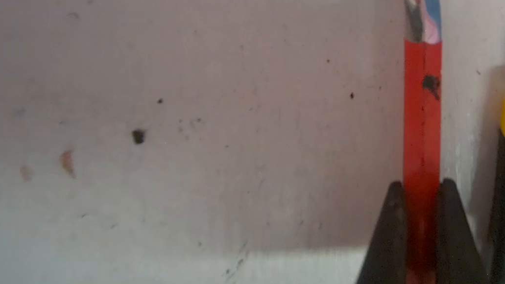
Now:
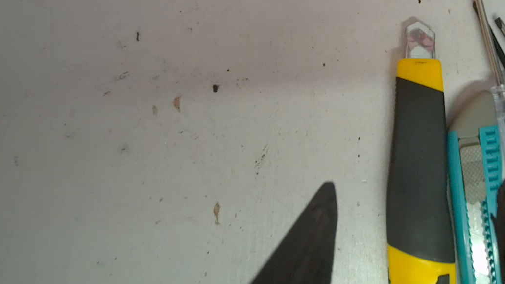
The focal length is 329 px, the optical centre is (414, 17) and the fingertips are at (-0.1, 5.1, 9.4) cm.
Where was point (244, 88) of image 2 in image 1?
[194, 138]
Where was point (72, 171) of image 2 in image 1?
out of view
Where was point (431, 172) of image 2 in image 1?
out of view
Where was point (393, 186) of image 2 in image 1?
out of view
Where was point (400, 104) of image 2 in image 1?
out of view
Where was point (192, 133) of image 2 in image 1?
[104, 218]
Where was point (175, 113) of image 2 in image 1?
[67, 180]
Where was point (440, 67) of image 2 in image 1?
out of view
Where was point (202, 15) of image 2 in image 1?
out of view
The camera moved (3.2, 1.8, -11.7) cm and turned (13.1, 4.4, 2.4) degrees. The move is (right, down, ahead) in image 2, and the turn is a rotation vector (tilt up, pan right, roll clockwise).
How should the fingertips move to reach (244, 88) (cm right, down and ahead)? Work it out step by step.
In image 1: (194, 138)
Lens distortion: small
Without the rotation = (194, 138) rotated by (-13.1, -4.4, -2.4) degrees = (131, 257)
Disparity in y = 257 − 88 = 169 px
Pixels from centre = 257 − 17 = 240 px
Depth = (focal length × move down − pixels from centre × move ahead) ÷ disparity = (329 × 1.8 − 240 × (-11.7)) ÷ 169 = (592.2 − (-2808)) ÷ 169 = 3400.2 ÷ 169 = 20.1 cm
Right of the camera ≈ -10.4 cm
Down from the camera ≈ 4.1 cm
From the fingertips = (right, down, depth) − fingertips = (-10.4, 4.1, 20.1) − (-0.1, 5.1, 9.4) = (-10.3, -1.0, 10.7) cm
Would the fingertips close on that exact spot? no
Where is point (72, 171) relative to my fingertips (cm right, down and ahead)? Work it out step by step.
In image 1: out of view, so can't triangulate
Depth by eye ≈ 18.4 cm
Right of the camera ≈ -19.2 cm
Down from the camera ≈ 8.1 cm
From the fingertips = (right, down, depth) − fingertips = (-19.2, 8.1, 18.4) − (-0.1, 5.1, 9.4) = (-19.1, 3.0, 9.0) cm
Would the fingertips close on that exact spot? no
